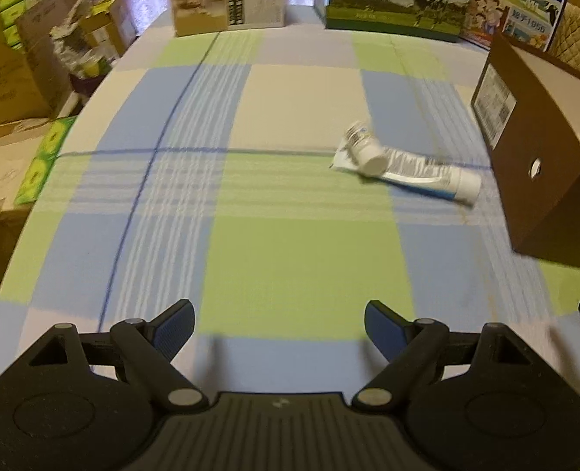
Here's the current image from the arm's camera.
Q1. Between pixel 390,208 and pixel 506,31, what's the distance (cm)?
A1. 55.5

Q2. Report the depth value at the checked tablecloth at 289,263. (Unit: cm)
A2. 23.3

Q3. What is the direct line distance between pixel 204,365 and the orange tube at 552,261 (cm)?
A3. not in view

Q4. Which sits further from the lens, pixel 77,206 or pixel 198,138?
A4. pixel 198,138

